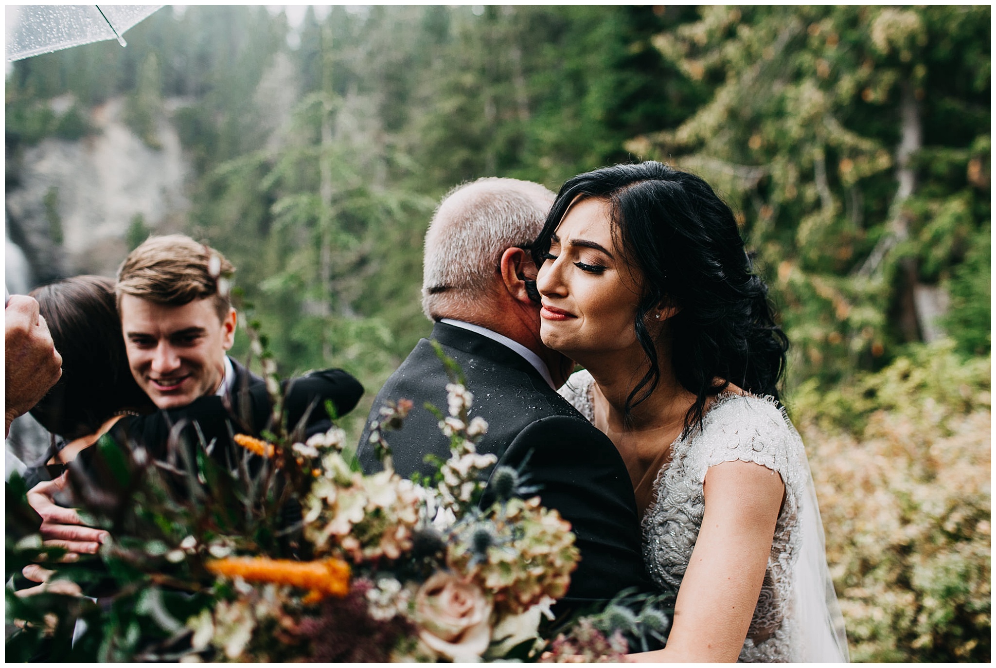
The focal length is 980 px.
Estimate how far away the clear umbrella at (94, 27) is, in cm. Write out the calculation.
Endpoints: (4, 6), (164, 6)
Actual size ≈ 18.8 cm
Size in pixels = 164 − 4 = 160 px
Depth = focal length × actual size / size in pixels = 980 × 18.8 / 160 = 115.2 cm
